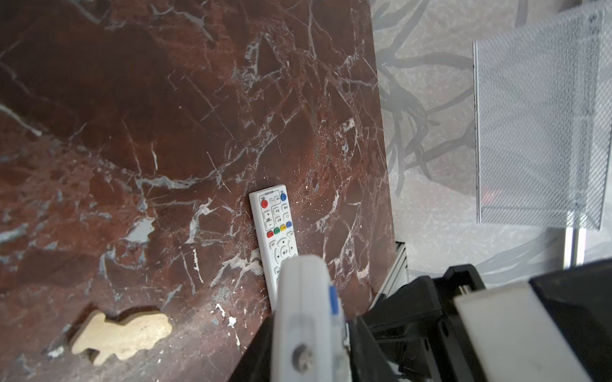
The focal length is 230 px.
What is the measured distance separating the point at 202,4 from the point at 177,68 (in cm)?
6.9

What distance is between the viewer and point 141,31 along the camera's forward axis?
186 mm

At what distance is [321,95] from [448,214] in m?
0.50

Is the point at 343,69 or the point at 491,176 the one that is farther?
the point at 491,176

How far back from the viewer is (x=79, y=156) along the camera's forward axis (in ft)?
0.52

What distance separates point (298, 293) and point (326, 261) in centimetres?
32.3

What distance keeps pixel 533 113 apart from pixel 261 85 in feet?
1.82

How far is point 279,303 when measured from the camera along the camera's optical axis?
7.1 cm

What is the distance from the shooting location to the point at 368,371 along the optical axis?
6.5 cm

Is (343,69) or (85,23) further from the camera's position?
(343,69)

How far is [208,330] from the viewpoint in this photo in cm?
22.2

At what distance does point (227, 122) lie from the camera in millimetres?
244

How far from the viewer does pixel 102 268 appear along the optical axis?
0.539 feet

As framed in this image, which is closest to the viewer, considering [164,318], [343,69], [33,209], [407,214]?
[33,209]

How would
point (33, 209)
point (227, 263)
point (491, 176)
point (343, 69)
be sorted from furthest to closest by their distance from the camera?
point (491, 176), point (343, 69), point (227, 263), point (33, 209)

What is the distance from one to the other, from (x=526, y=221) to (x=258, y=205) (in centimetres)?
58.6

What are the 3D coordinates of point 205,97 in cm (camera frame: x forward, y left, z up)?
(22.5, 9.4, 8.1)

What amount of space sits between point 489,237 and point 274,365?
731mm

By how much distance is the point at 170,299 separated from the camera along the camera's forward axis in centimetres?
19.8

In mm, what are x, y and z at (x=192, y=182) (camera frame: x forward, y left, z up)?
(214, 101, 7)

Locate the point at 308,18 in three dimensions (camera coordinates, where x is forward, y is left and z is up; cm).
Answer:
(35.5, -0.5, 24.0)

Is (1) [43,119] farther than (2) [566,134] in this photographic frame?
No

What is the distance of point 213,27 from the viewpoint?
0.23 meters
